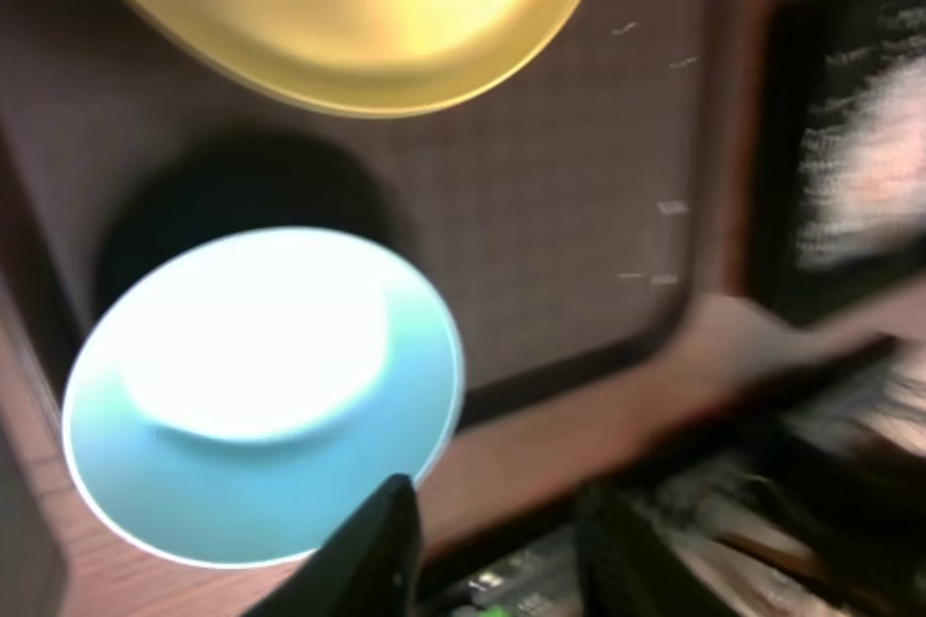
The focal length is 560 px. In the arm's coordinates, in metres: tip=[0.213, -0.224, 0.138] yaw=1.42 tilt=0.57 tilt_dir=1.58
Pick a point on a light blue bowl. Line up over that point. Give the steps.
Light blue bowl: pixel (220, 497)
Where the gripper would land: (281, 281)
Offset right in the image ~ -0.035 m
Offset up in the image ~ -0.076 m
Image right, in the arm's axes = (cos(yaw), sin(yaw)) = (cos(1.42), sin(1.42)) = (0.150, 0.989)
Image up, in the arm's axes = (-sin(yaw), cos(yaw)) = (-0.989, 0.150)
Move = offset right * image right + offset up * image up = -0.035 * (0.150, 0.989) + (-0.076) * (-0.989, 0.150) = (0.070, -0.046) m
New position = tip + move = (0.213, -0.224) + (0.070, -0.046) = (0.283, -0.270) m
Length of the move = sqrt(0.070**2 + (-0.046)**2) = 0.084 m
Lined up before the move (within 0.02 m)? 0.084 >= 0.02, so no
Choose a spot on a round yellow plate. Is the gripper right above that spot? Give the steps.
Round yellow plate: pixel (372, 59)
Where the gripper would land: (281, 281)
Offset right in the image ~ 0.040 m
Offset up in the image ~ 0.078 m
Image right, in the arm's axes = (cos(yaw), sin(yaw)) = (cos(1.42), sin(1.42)) = (0.150, 0.989)
Image up, in the arm's axes = (-sin(yaw), cos(yaw)) = (-0.989, 0.150)
Move = offset right * image right + offset up * image up = 0.040 * (0.150, 0.989) + 0.078 * (-0.989, 0.150) = (-0.071, 0.051) m
New position = tip + move = (0.213, -0.224) + (-0.071, 0.051) = (0.142, -0.173) m
Length of the move = sqrt((-0.071)**2 + 0.051**2) = 0.087 m
Lined up (within 0.02 m)? 0.087 >= 0.02, so no
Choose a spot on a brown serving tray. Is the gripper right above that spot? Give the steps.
Brown serving tray: pixel (537, 180)
Where the gripper would land: (281, 281)
Offset right in the image ~ 0.115 m
Offset up in the image ~ 0.030 m
Image right, in the arm's axes = (cos(yaw), sin(yaw)) = (cos(1.42), sin(1.42)) = (0.150, 0.989)
Image up, in the arm's axes = (-sin(yaw), cos(yaw)) = (-0.989, 0.150)
Move = offset right * image right + offset up * image up = 0.115 * (0.150, 0.989) + 0.030 * (-0.989, 0.150) = (-0.012, 0.118) m
New position = tip + move = (0.213, -0.224) + (-0.012, 0.118) = (0.201, -0.106) m
Length of the move = sqrt((-0.012)**2 + 0.118**2) = 0.119 m
Lined up (within 0.02 m)? 0.119 >= 0.02, so no
